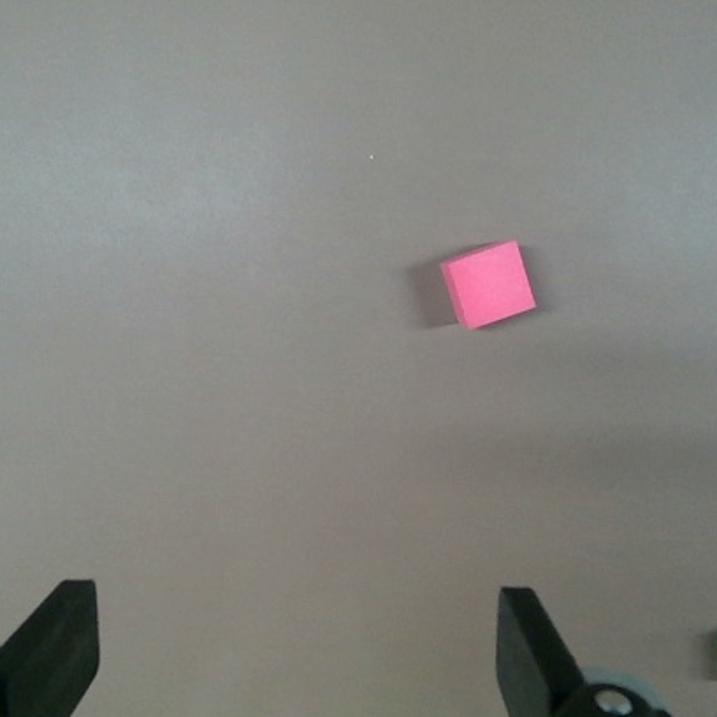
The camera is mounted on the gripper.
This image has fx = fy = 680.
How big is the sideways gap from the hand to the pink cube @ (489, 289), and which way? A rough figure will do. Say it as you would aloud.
thirteen centimetres right
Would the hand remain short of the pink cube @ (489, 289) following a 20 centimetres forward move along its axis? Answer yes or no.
yes
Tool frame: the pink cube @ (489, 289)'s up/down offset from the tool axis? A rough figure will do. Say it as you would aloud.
nine centimetres up
